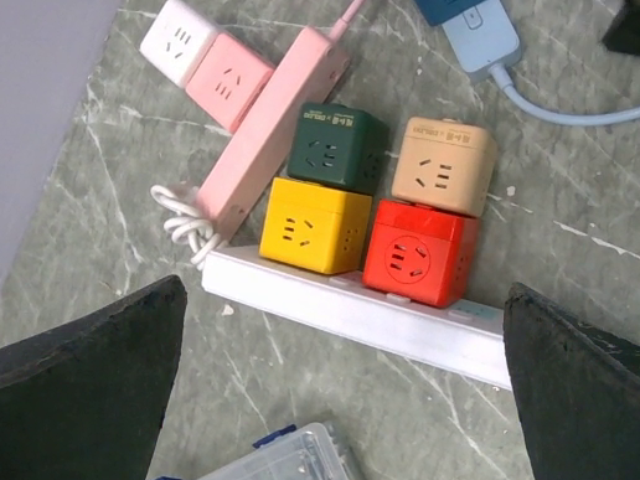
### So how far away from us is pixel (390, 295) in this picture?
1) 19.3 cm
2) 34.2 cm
2

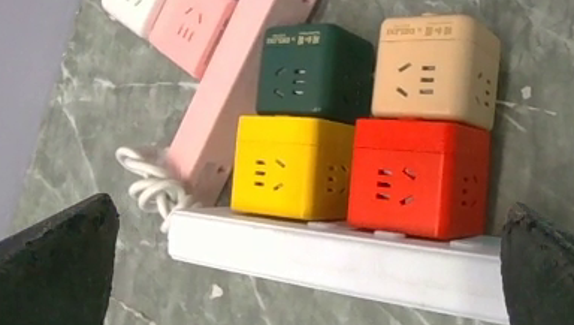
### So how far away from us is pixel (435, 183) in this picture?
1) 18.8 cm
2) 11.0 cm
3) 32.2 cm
3

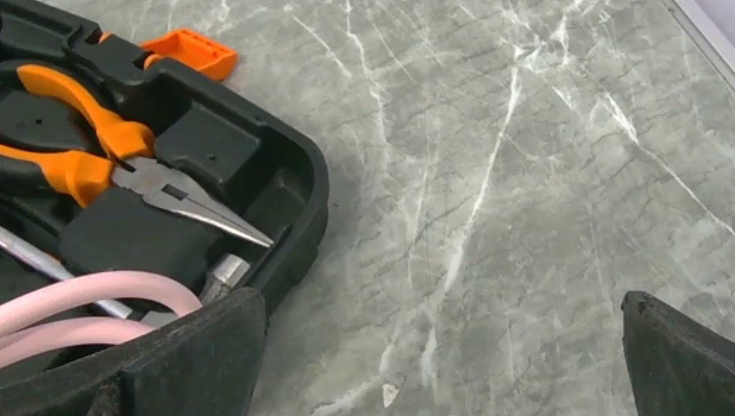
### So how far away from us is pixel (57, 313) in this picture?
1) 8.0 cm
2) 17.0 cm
2

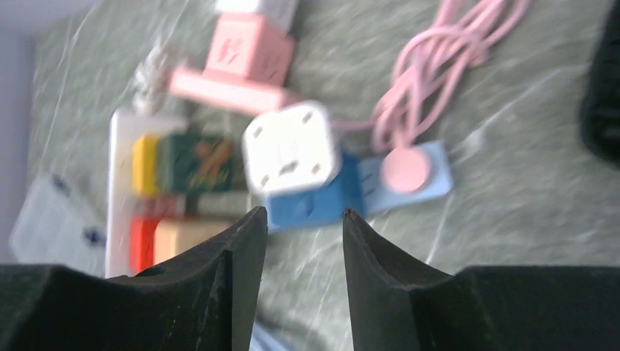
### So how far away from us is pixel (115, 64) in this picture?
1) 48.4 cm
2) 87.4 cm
1

